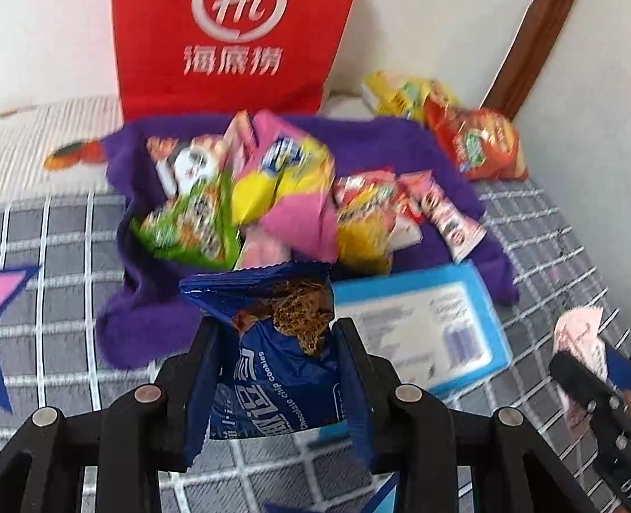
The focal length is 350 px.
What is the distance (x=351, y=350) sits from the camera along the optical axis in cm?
10.0

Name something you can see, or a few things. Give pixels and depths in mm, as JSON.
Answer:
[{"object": "red paper bag", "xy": [237, 7], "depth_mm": 246}, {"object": "blue chocolate chip cookie packet", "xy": [277, 373], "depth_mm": 108}, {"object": "grey checked bedspread", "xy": [66, 344], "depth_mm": 196}, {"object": "purple towel", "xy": [146, 327], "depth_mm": 196}, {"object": "blue tissue pack", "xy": [426, 327], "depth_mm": 218}]

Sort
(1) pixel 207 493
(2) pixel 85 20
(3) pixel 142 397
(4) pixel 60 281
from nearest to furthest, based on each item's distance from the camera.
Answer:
(3) pixel 142 397 < (1) pixel 207 493 < (4) pixel 60 281 < (2) pixel 85 20

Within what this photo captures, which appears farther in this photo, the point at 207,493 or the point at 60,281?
the point at 60,281

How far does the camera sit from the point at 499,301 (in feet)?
1.076

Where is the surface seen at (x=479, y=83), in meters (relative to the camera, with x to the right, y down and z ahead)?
(0.349, -0.346, 0.608)

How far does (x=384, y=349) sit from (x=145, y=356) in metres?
0.153

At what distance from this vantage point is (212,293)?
110 mm

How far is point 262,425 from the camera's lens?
0.107m

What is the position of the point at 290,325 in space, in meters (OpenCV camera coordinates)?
(-0.008, 0.022, 0.111)

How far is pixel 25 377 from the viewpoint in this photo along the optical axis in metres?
0.171

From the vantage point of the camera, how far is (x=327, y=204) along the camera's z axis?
26.7 centimetres

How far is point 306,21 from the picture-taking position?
0.281 m

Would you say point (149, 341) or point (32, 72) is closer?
point (149, 341)

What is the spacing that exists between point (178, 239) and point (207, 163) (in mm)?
68

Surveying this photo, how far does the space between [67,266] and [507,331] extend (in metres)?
0.399

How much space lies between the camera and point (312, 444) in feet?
0.689

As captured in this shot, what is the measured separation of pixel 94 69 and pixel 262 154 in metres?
0.286
